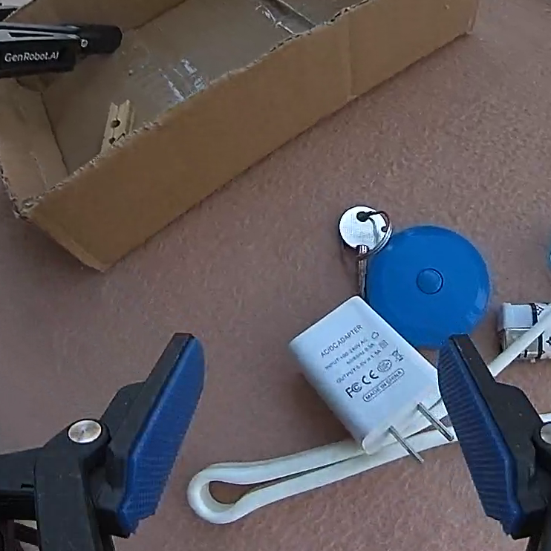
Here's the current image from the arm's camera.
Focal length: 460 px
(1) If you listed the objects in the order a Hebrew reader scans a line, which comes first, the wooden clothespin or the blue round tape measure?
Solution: The blue round tape measure
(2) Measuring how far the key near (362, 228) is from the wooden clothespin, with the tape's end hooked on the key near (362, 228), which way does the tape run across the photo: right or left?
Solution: Left
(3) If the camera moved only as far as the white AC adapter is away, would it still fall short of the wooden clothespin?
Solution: Yes
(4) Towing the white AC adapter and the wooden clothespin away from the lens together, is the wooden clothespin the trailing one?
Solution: No
